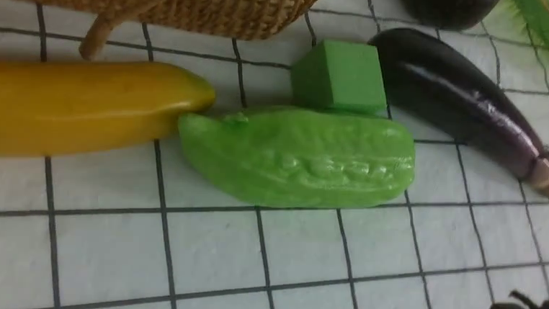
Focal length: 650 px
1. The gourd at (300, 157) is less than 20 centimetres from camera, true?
No.
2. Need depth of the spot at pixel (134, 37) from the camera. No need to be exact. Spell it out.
Thirty-two centimetres.
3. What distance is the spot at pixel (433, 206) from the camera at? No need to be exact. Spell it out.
Thirty-nine centimetres.
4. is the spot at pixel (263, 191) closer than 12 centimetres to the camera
No.
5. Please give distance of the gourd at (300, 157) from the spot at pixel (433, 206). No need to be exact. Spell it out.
Thirteen centimetres.
